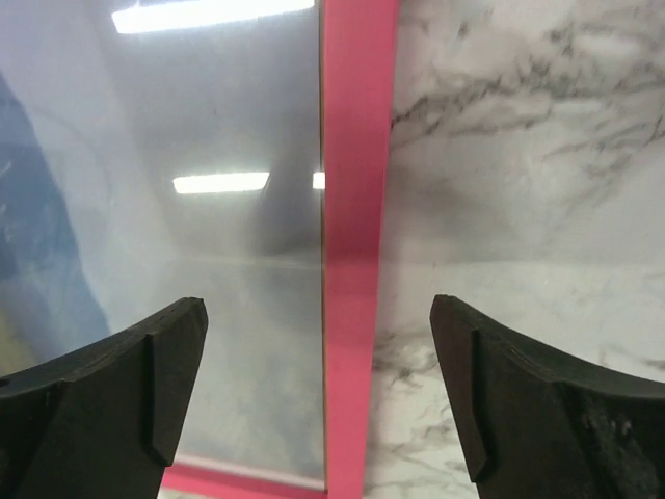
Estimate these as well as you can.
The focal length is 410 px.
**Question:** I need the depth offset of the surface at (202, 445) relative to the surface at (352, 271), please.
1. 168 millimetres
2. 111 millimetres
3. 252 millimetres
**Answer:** 2. 111 millimetres

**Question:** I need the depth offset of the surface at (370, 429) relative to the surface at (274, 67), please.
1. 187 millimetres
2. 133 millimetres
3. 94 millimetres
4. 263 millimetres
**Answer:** 3. 94 millimetres

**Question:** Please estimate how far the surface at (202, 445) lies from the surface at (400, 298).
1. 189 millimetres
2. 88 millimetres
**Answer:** 1. 189 millimetres

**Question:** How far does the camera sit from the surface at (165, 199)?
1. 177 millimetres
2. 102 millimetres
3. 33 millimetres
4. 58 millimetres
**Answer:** 1. 177 millimetres

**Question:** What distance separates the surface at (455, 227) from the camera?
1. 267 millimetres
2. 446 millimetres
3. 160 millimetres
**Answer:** 3. 160 millimetres

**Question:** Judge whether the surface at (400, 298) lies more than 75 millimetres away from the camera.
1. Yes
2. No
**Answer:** 1. Yes

